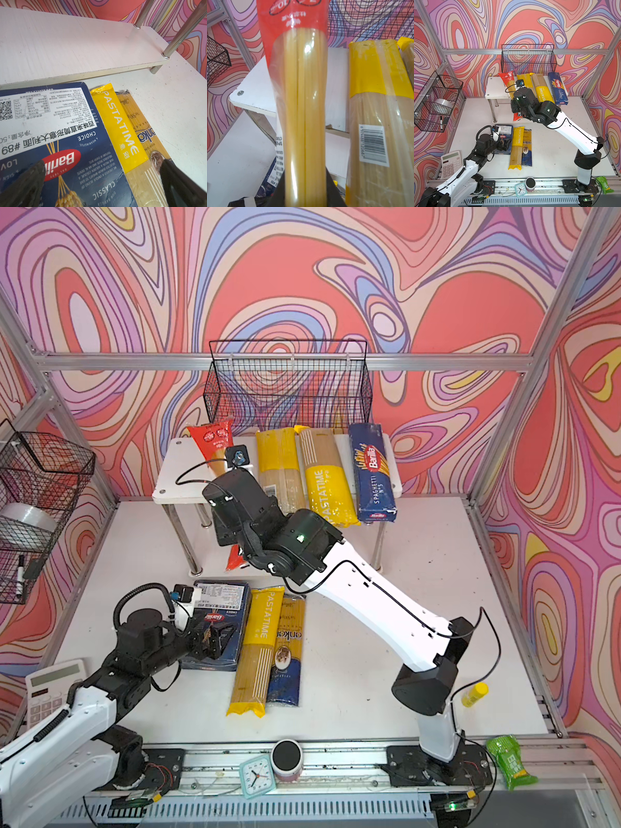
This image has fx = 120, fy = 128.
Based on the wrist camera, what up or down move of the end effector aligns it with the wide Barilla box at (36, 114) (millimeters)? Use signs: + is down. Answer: -14
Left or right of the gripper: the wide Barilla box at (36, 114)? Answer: left
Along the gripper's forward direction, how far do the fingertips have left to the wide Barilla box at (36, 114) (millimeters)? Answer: 52
